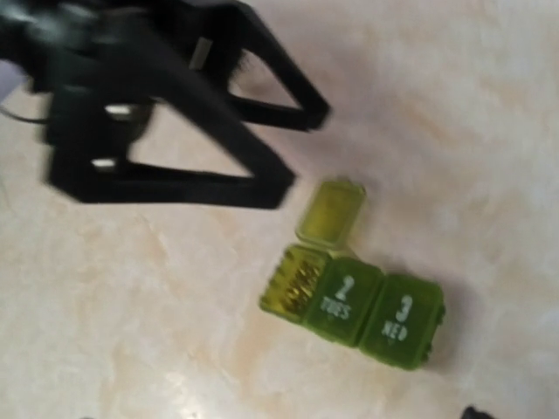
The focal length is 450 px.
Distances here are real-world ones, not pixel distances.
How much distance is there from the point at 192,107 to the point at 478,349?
0.164 metres

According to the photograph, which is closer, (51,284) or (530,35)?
(530,35)

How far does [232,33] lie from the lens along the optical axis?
22.3 cm

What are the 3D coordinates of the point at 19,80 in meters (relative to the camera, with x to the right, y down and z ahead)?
(-0.391, -0.197, 0.611)

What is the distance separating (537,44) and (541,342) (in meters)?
0.205

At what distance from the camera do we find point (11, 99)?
1.861 ft

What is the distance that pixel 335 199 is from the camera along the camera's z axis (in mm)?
244

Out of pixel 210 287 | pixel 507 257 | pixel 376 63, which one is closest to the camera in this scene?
pixel 507 257

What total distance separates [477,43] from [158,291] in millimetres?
280

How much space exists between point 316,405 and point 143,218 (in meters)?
0.190

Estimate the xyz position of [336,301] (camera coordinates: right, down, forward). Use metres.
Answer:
(0.029, 0.043, 0.207)

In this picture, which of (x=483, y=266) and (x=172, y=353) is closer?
(x=483, y=266)

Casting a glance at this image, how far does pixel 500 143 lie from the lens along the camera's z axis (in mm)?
244

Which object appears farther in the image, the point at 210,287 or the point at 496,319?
the point at 210,287

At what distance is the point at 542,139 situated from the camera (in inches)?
9.20

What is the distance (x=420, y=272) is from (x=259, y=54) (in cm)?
14.1

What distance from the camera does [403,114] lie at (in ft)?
0.928

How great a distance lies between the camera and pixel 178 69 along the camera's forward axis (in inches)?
5.27

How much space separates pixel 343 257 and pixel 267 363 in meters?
0.070

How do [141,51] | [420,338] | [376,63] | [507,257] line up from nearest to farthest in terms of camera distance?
[141,51] → [420,338] → [507,257] → [376,63]

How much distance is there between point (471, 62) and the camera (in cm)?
28.4

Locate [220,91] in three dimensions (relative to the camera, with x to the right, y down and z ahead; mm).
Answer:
(-30, -65, 240)

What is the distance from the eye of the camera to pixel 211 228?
0.295 m
